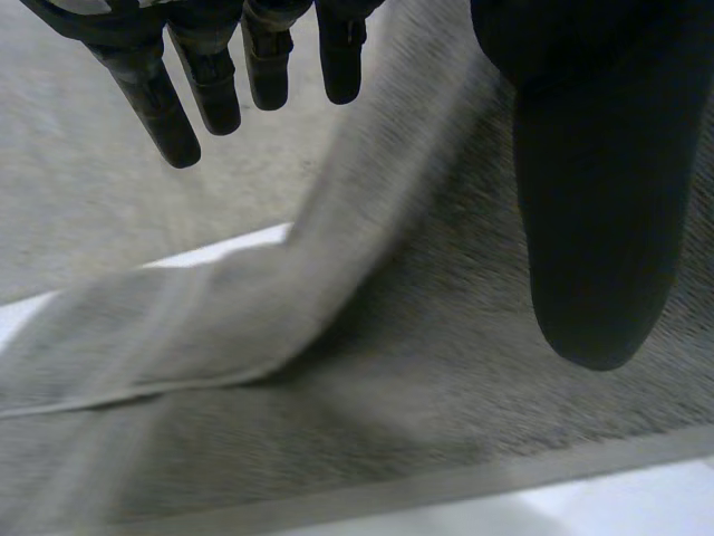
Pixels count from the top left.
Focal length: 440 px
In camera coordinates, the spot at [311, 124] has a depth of 25.7in.
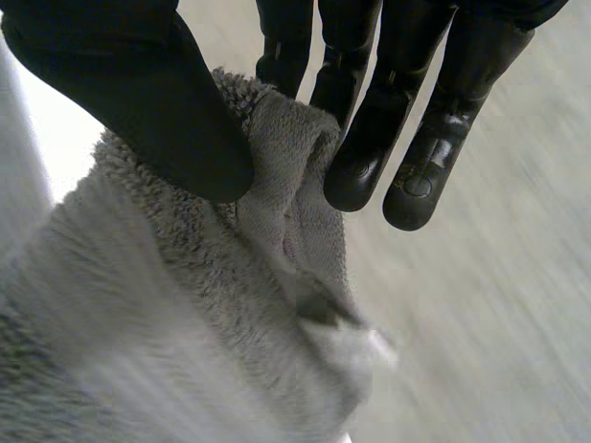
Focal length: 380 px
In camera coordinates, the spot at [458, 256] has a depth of 21.0in.
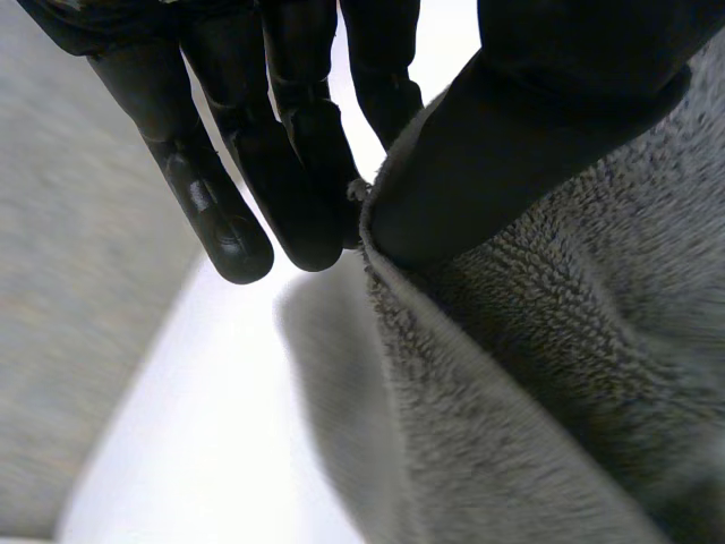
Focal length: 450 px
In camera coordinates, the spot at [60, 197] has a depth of 20.4in.
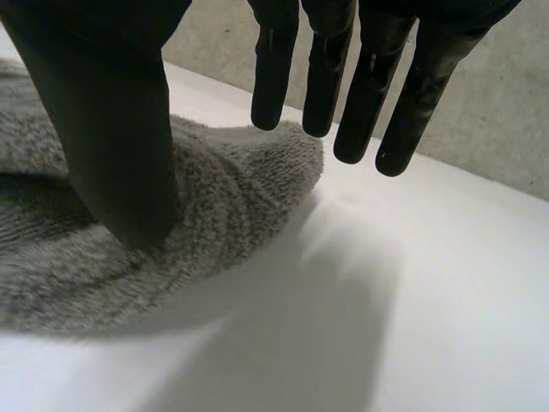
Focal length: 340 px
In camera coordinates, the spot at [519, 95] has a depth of 19.7in.
